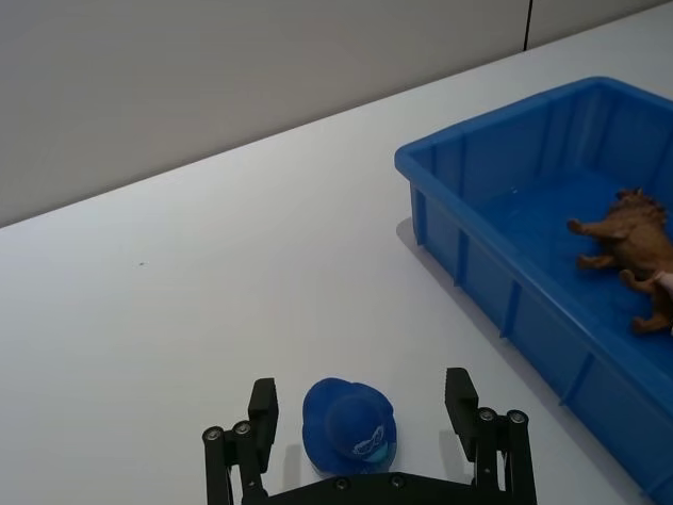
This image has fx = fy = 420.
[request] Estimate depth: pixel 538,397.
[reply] Roughly 21.7 cm.
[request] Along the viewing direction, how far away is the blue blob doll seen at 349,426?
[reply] Roughly 17.5 cm.
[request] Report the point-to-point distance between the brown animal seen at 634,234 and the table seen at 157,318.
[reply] Roughly 30.6 cm.
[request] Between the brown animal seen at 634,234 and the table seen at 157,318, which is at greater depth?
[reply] The table.
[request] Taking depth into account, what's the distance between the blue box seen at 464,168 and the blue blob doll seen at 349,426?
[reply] Roughly 19.5 cm.
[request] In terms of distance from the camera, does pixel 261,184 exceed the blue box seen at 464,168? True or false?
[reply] True.
